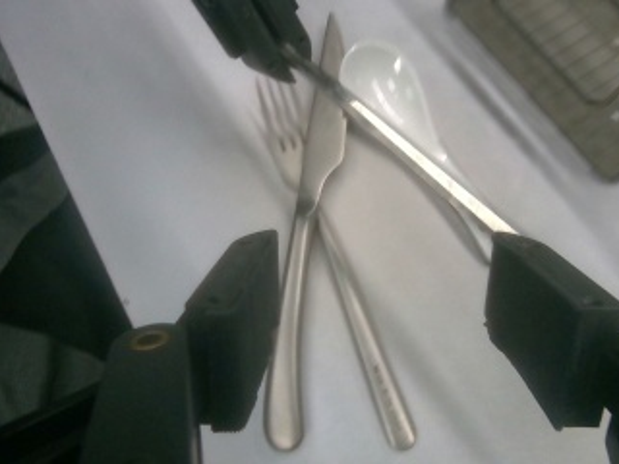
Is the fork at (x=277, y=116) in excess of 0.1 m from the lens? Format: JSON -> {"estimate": true}
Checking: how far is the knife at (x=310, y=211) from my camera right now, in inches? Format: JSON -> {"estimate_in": 8.3}
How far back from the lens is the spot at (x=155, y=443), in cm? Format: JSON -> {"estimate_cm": 5.0}
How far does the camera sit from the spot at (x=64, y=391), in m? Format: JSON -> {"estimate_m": 0.250}
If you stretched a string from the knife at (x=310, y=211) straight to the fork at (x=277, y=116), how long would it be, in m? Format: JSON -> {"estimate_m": 0.063}
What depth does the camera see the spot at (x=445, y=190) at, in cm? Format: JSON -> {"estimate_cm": 21.8}
